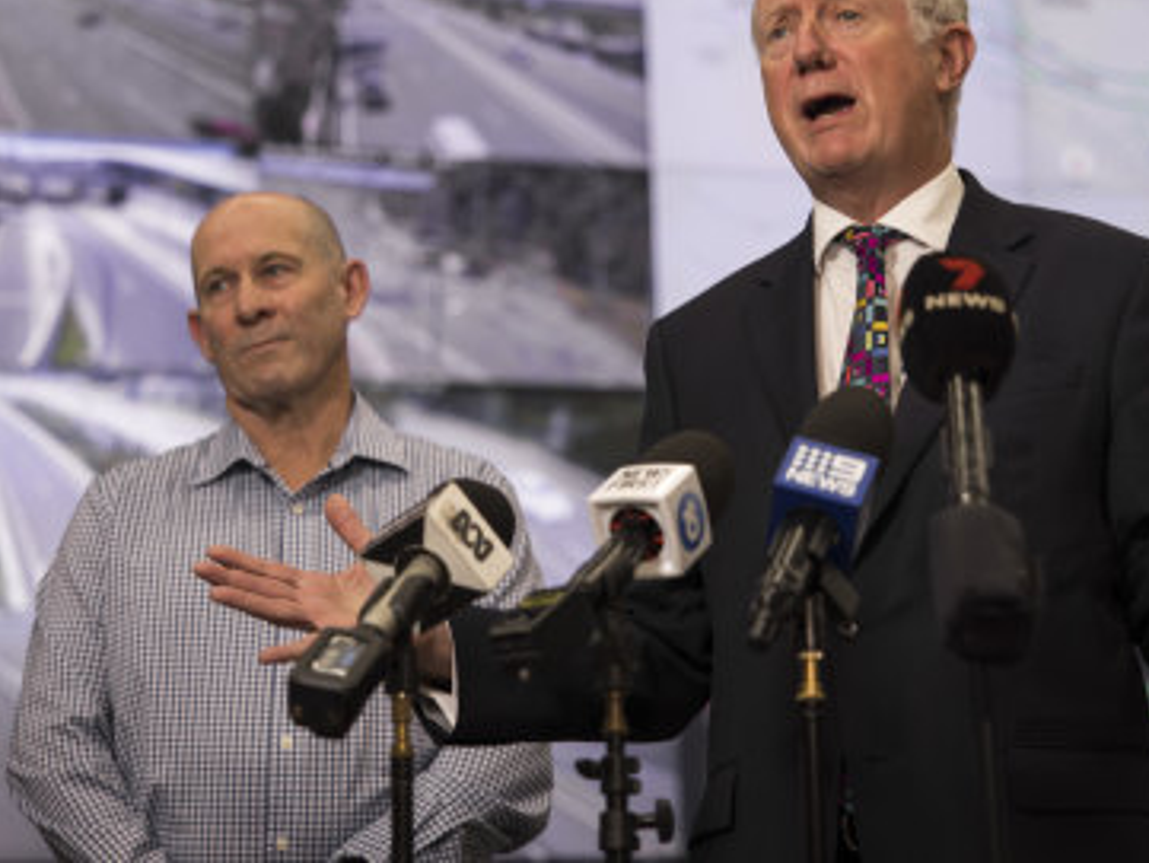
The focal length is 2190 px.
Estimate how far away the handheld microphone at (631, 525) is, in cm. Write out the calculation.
Edge pixels: (491, 633), (733, 478)
Actual span across the view ~ 24.2 cm
Span in pixels = sqrt((733 - 491)**2 + (633 - 478)**2) = 287 px
Depth = focal length * actual span / span in pixels = 2190 * 24.2 / 287 = 184.7 cm
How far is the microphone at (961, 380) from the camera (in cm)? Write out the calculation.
Edge pixels: (951, 254), (985, 664)
Actual span across the view ~ 32.7 cm
Span in pixels = sqrt((985 - 951)**2 + (664 - 254)**2) = 411 px
Depth = focal length * actual span / span in pixels = 2190 * 32.7 / 411 = 174.2 cm
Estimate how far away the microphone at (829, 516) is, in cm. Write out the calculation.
Edge pixels: (824, 398), (776, 639)
Actual span across the view ~ 20.5 cm
Span in pixels = sqrt((824 - 776)**2 + (639 - 398)**2) = 246 px
Depth = focal length * actual span / span in pixels = 2190 * 20.5 / 246 = 182.5 cm
